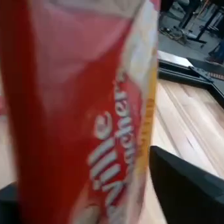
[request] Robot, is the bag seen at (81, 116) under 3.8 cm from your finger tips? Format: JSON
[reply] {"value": false}
